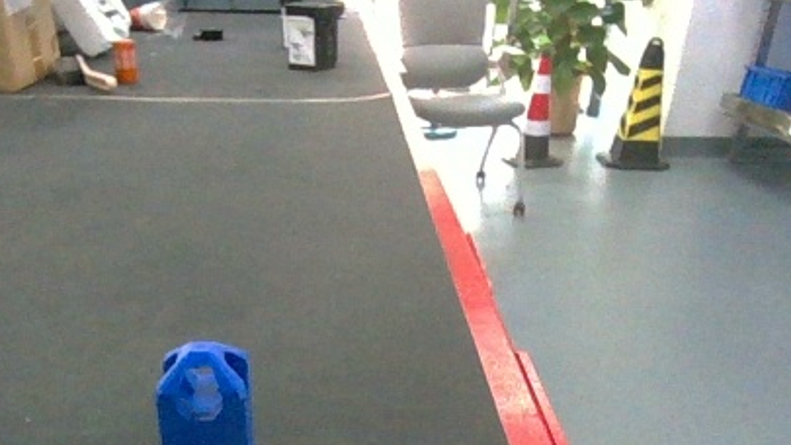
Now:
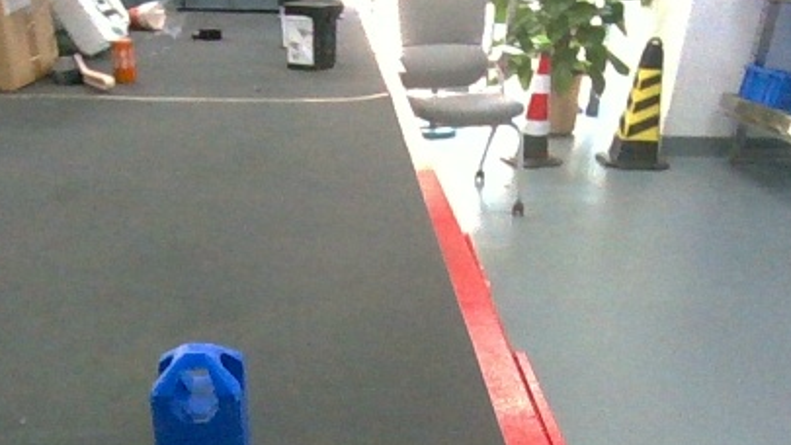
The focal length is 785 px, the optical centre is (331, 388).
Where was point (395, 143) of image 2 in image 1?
[397, 143]
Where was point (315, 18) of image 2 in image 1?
[316, 19]
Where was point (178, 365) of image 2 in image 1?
[183, 364]
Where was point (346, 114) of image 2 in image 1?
[348, 114]
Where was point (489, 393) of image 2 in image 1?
[491, 391]
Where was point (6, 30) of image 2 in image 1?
[8, 31]
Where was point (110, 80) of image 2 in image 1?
[112, 81]
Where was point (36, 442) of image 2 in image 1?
[40, 440]
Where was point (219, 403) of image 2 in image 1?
[224, 401]
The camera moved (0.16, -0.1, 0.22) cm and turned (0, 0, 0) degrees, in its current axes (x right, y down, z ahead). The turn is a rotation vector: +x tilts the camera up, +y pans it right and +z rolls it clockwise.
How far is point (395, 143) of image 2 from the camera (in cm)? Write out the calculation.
In image 1: (397, 143)
Lens distortion: small
Without the rotation = (397, 143) rotated by (0, 0, 0) degrees = (397, 143)
Disparity in x = 397 - 395 = 2 px, too small to triangulate
Depth by eye ≈ 116.3 cm
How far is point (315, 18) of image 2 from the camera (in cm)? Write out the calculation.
In image 1: (316, 19)
Lens distortion: small
Without the rotation = (316, 19) rotated by (0, 0, 0) degrees = (316, 19)
Disparity in x = 316 - 315 = 1 px, too small to triangulate
Depth by eye ≈ 167.1 cm
